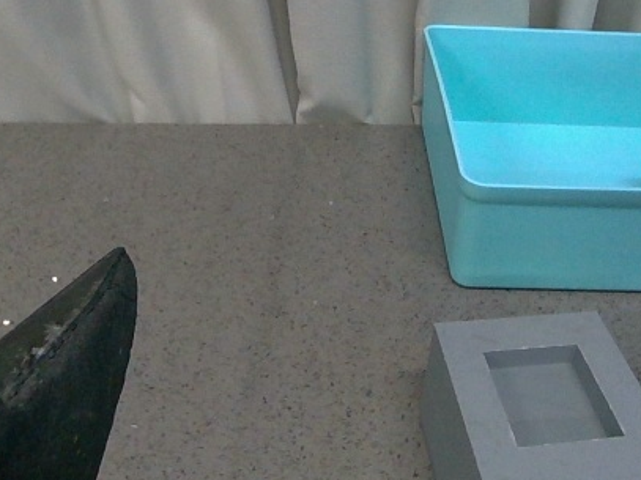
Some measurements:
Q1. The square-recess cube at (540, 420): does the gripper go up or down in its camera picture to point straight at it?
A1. down

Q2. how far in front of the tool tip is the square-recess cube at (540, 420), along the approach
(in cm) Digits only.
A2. 11.3

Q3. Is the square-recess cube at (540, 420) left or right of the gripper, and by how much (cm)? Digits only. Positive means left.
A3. -8.9

